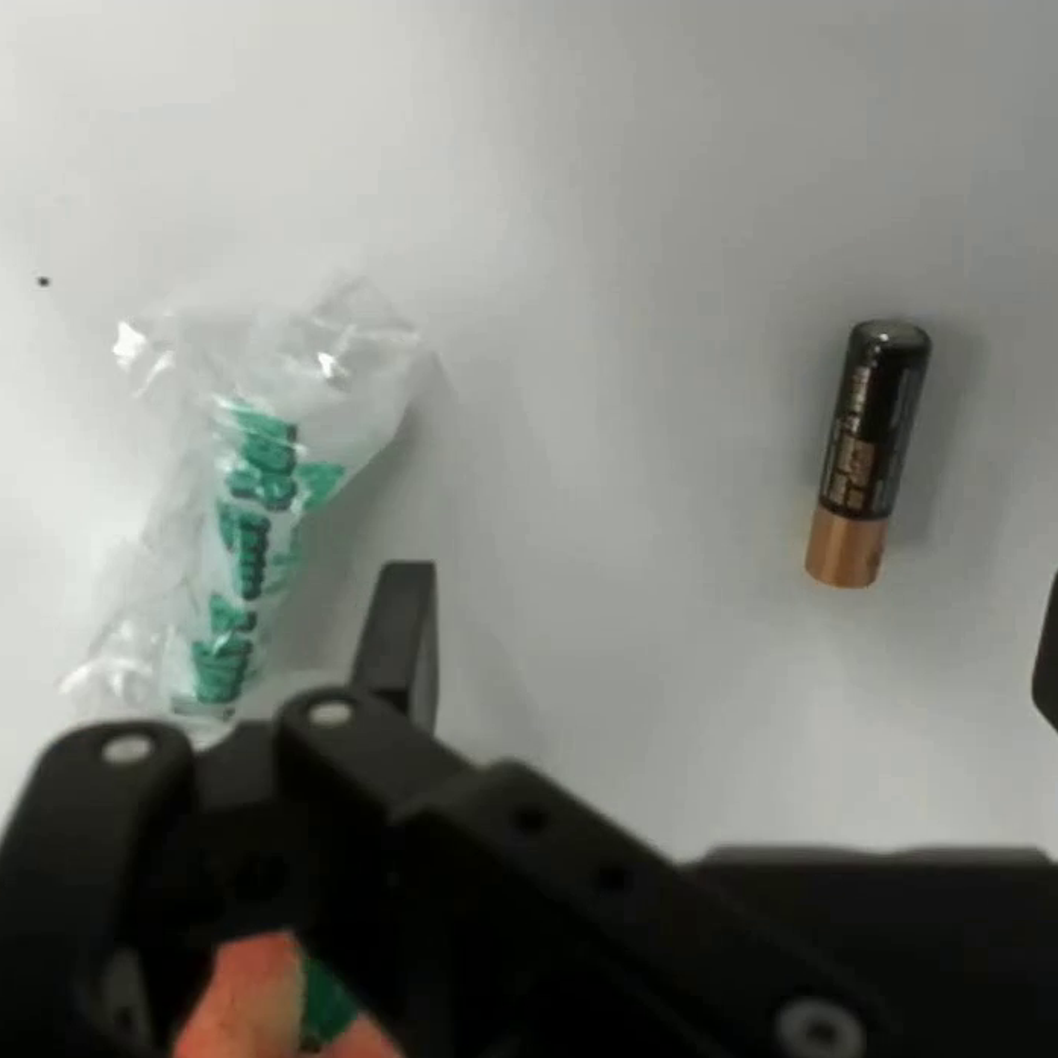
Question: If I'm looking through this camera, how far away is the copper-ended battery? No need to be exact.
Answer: 19 cm

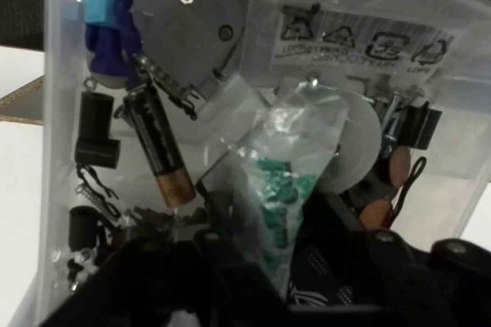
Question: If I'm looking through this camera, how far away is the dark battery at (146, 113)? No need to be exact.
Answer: 15 cm

